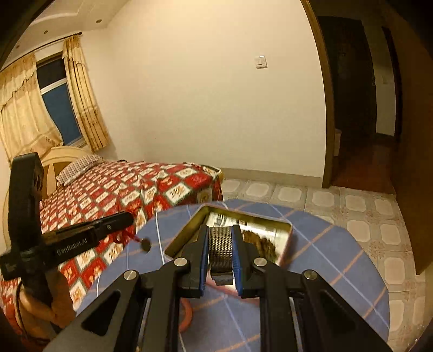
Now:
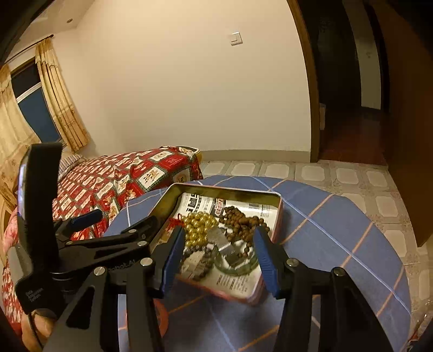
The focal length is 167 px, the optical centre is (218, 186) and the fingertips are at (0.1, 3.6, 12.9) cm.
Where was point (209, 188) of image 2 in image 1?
[233, 212]
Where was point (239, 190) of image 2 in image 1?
[258, 217]
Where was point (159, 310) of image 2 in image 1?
[185, 307]
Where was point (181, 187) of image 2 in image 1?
[210, 208]
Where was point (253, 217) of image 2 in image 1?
[269, 238]
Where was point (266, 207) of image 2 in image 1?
[279, 231]
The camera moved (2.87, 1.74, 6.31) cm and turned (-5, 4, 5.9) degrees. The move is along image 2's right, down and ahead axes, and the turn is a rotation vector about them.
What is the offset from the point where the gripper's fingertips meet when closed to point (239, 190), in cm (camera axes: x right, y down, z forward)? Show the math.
Same point in image 1: (258, 217)
Lens distortion: too large to triangulate
Depth ≈ 24.9 cm
Right of the camera = (x − centre x) × depth / focal length = (239 − 218) × 24.9 / 167 = 3.1 cm
Down from the camera = (y − centre y) × depth / focal length = (190 − 186) × 24.9 / 167 = 0.6 cm
From the fingertips = (right, down, depth) − fingertips = (3.1, 0.6, 24.9) − (0.1, 3.6, 12.9) = (3.0, -3.0, 12.0) cm
Between the fingers? no
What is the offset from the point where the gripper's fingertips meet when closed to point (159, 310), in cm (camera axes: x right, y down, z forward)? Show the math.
Same point in image 1: (185, 307)
Lens distortion: too large to triangulate
Depth ≈ 17.0 cm
Right of the camera ≈ -8.0 cm
Down from the camera ≈ 16.8 cm
From the fingertips = (right, down, depth) − fingertips = (-8.0, 16.8, 17.0) − (0.1, 3.6, 12.9) = (-8.1, 13.2, 4.1) cm
Between the fingers? no
